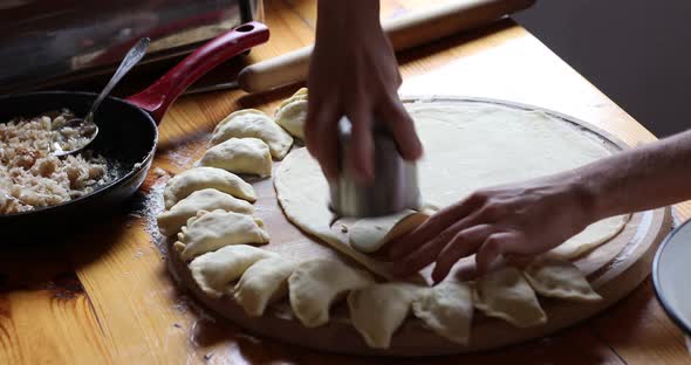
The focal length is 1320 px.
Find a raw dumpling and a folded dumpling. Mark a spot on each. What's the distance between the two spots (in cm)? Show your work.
Raw dumpling: pixel (218, 232), depth ≈ 111.9 cm
Folded dumpling: pixel (198, 205), depth ≈ 115.5 cm
Gap across the image ≈ 3.1 cm
Depth gap = 115.5 - 111.9 = 3.6 cm
Distance = √(gap across the image² + depth gap²) = √(3.1² + 3.6²) = 4.8 cm
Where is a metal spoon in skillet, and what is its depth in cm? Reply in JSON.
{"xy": [87, 125], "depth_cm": 128.6}
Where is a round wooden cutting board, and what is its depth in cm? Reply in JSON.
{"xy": [417, 338], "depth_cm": 101.9}
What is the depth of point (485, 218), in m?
1.064
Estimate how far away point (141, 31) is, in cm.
139.9
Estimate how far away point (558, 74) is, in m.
1.407
